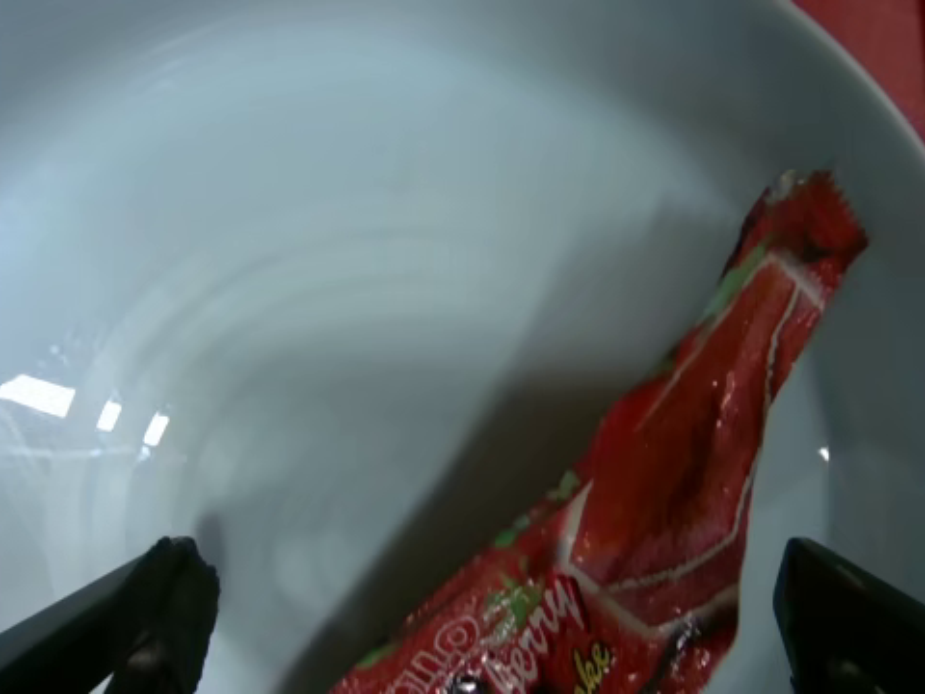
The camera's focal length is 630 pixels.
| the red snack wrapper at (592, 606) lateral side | right |
